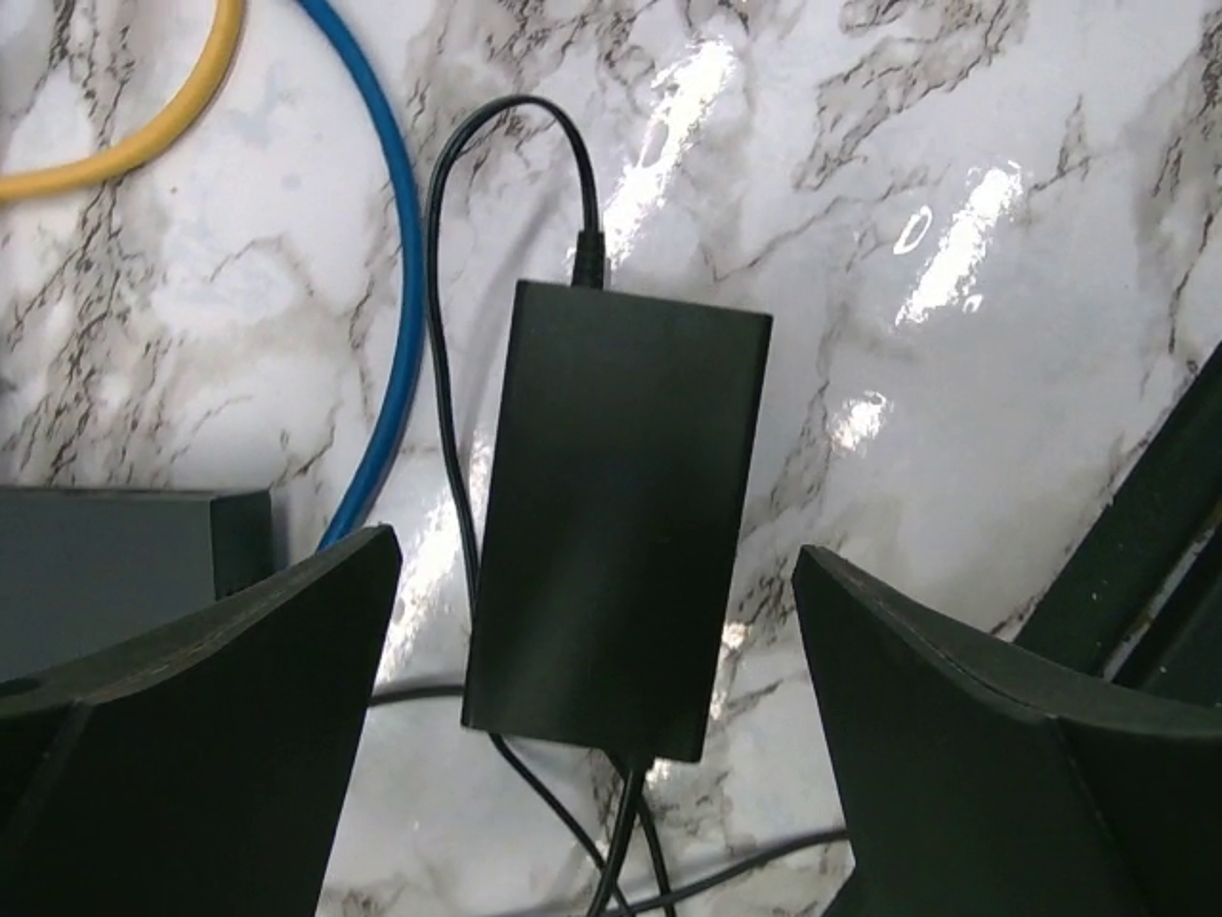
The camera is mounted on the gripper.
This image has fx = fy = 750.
<question>What is the maximum extent of the black power adapter at (x=631, y=402)?</question>
<answer>4.0 inches</answer>
<question>Grasp planning: width of the black power adapter at (x=631, y=402)?</question>
<answer>2.2 inches</answer>
<question>distance camera the black power adapter at (x=631, y=402)</question>
<answer>6.5 inches</answer>
